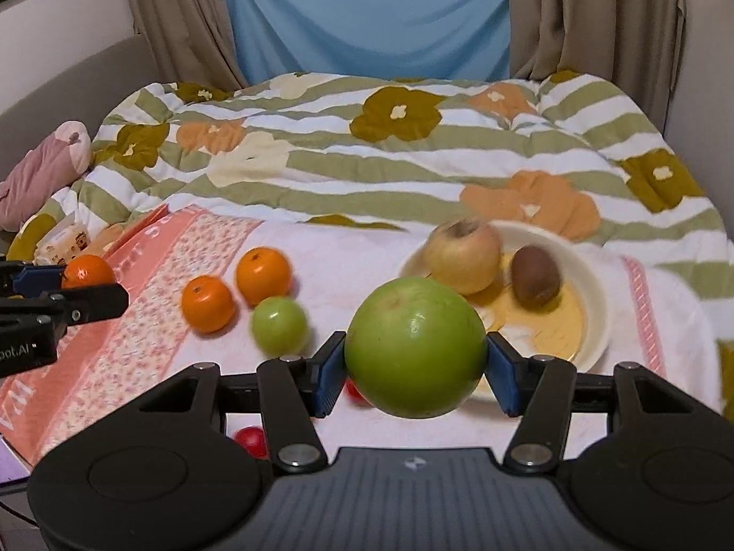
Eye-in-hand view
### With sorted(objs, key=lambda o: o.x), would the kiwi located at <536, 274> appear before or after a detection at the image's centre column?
after

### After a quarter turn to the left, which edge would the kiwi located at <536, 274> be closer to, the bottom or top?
top

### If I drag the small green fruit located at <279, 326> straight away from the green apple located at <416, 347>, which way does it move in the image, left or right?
left

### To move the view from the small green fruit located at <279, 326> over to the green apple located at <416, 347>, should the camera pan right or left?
right

